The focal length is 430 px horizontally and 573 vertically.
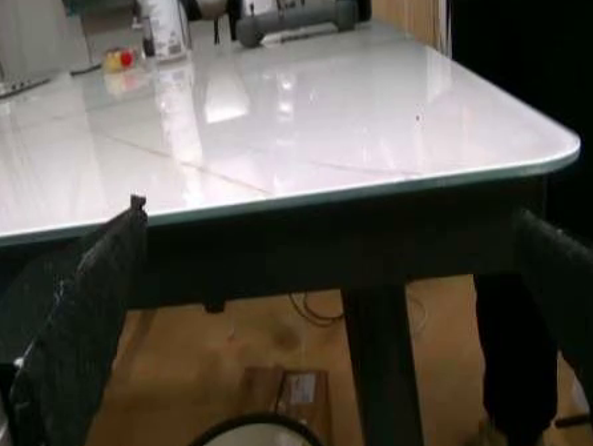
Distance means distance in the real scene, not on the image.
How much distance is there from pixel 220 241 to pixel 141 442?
1.160 metres

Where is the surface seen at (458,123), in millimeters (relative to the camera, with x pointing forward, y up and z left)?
(246, 42, -91)

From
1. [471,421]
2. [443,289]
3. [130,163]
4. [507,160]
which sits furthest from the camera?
[443,289]

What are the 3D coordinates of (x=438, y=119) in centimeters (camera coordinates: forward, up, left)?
(25.8, 4.6, -8.3)

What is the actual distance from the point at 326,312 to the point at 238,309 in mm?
336

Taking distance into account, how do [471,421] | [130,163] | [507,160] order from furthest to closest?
[471,421], [130,163], [507,160]

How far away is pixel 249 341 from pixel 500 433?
2.723 feet

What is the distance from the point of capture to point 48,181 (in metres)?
0.269

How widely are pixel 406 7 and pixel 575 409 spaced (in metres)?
1.566

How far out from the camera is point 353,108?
30.6 cm

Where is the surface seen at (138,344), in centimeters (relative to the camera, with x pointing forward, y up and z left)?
(155.6, -32.8, 57.3)

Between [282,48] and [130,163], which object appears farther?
[282,48]

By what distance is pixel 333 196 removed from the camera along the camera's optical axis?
0.198 m

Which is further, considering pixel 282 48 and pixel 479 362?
pixel 479 362

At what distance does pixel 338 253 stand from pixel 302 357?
121.3 cm

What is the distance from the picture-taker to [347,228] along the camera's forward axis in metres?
0.206

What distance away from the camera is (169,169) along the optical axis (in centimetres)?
25.4

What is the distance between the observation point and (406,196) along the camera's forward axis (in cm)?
19.8

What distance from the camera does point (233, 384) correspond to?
1.340 m

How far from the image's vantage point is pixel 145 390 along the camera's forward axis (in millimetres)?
1360

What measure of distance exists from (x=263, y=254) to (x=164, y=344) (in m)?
1.436

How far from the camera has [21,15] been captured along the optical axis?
8.267 feet

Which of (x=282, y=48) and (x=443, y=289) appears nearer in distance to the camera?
(x=282, y=48)
